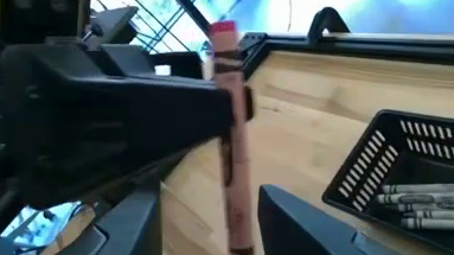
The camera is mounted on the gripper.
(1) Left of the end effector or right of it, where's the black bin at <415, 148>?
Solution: That's right.
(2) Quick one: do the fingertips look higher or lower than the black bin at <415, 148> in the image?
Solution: In the image, the fingertips appear lower than the black bin at <415, 148>.
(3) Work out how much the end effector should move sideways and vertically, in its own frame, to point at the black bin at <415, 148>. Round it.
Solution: Move 21 cm to the right and 9 cm down.
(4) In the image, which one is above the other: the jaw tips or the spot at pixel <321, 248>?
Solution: The jaw tips appear above the spot at pixel <321, 248> in the image.
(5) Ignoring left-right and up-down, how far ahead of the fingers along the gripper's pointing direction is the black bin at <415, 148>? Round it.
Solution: That'd be 24 cm.
